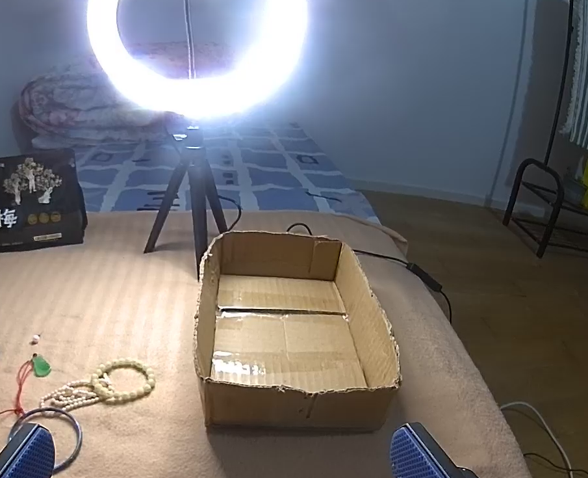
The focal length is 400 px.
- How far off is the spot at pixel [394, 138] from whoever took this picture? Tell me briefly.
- 187.7 cm or so.
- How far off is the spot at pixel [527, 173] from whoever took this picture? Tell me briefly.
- 186.4 cm or so.
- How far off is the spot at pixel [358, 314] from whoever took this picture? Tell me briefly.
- 43.8 cm or so.
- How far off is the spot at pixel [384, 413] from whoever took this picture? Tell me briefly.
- 31.1 cm or so.
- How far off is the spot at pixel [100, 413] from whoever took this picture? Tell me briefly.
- 29.9 cm or so.
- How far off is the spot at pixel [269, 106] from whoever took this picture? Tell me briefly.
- 172.4 cm or so.
